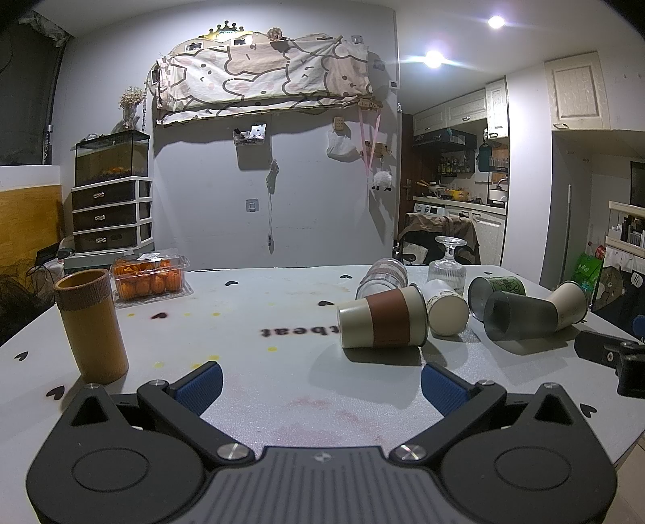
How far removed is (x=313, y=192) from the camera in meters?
1.266

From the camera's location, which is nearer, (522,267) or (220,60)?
(220,60)

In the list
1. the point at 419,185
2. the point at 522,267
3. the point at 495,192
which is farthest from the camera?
the point at 419,185

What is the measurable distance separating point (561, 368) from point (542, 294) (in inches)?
14.12

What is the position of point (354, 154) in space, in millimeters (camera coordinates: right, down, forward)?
(145, -616, 1225)

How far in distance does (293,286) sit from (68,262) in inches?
39.67

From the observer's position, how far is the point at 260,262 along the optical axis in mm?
1330

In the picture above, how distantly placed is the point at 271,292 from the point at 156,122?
3.472ft

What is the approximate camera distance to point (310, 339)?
1.326 ft

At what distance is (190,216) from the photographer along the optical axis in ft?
3.981

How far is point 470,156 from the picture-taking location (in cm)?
273.1

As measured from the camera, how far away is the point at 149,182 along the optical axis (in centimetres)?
109.4

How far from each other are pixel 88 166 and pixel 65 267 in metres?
0.430

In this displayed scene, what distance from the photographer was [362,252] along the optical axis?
1.386 metres

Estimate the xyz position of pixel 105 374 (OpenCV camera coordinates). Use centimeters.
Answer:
(-24.6, 9.1, 26.9)

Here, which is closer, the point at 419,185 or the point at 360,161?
the point at 360,161

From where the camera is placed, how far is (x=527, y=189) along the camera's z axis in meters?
1.576
